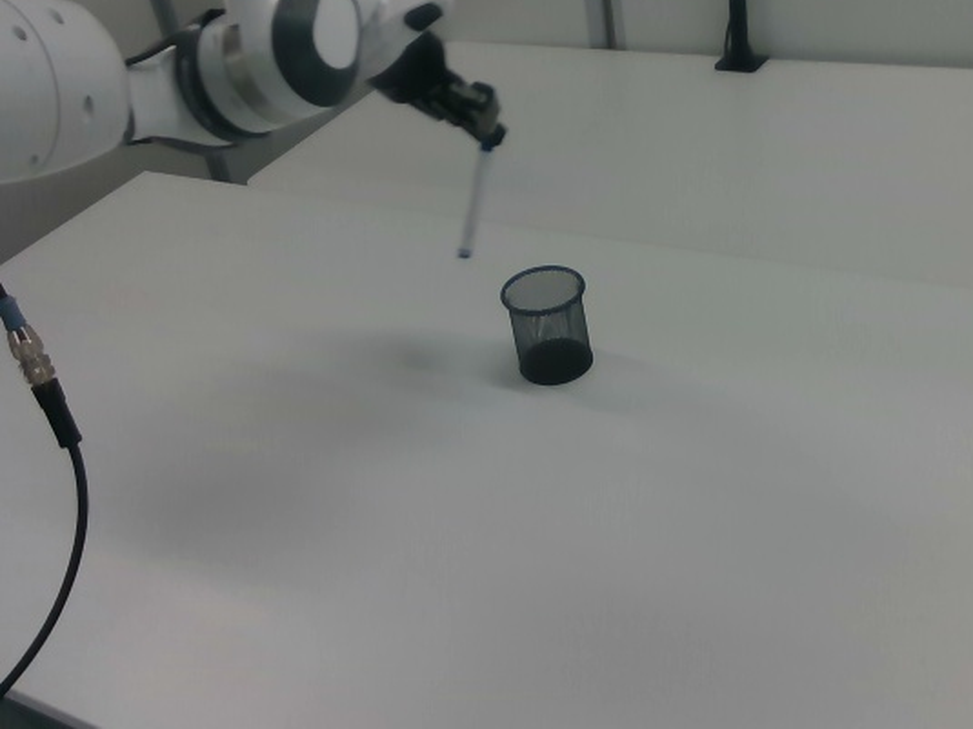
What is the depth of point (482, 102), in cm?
102.3
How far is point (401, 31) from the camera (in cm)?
94.6
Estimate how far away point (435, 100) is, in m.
1.039
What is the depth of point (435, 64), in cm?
100.3
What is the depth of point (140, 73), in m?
0.843
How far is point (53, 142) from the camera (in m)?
0.636
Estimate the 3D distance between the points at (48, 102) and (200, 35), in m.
0.258
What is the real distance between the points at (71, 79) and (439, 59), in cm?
41.7
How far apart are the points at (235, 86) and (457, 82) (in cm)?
23.9
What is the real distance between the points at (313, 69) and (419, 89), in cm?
17.8
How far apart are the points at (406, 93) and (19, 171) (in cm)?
42.0
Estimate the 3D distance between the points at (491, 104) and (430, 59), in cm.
7.9
